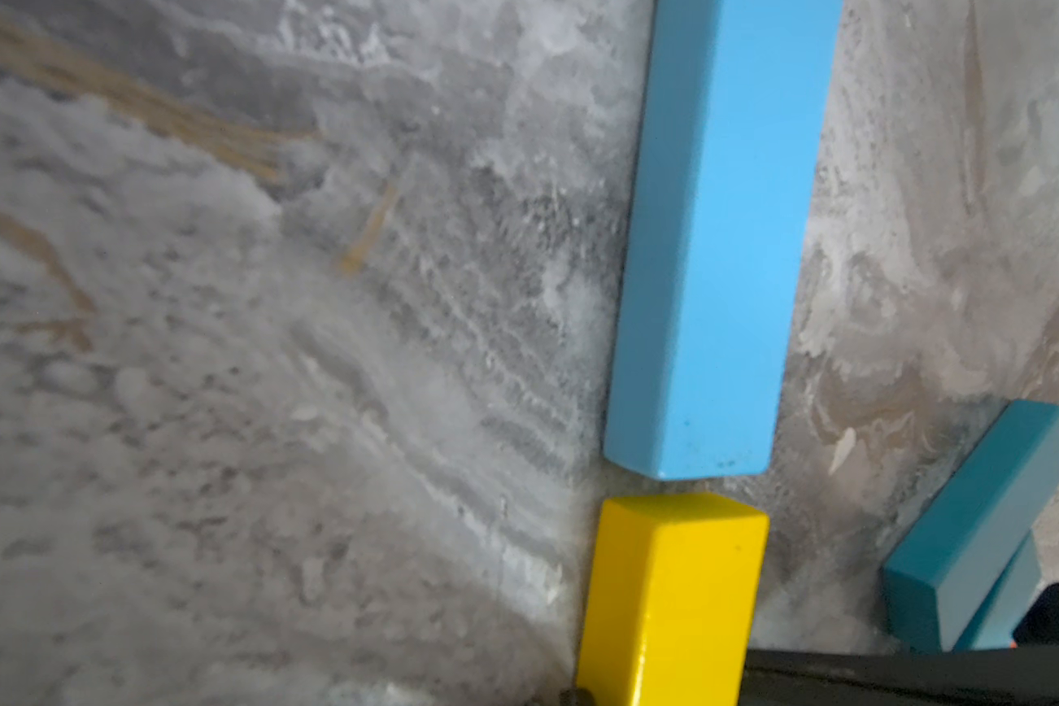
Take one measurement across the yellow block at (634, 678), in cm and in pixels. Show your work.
Real span ≈ 2.9 cm
Edge pixels: (578, 669), (737, 697)
Span in the image = √((737 − 578)² + (697 − 669)²) = 161 px
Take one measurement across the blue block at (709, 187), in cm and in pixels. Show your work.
Real span ≈ 2.9 cm
Edge pixels: (636, 179), (809, 200)
Span in the image = √((809 − 636)² + (200 − 179)²) = 174 px
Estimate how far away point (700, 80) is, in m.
0.076
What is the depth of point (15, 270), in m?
0.052
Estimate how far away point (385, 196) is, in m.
0.070
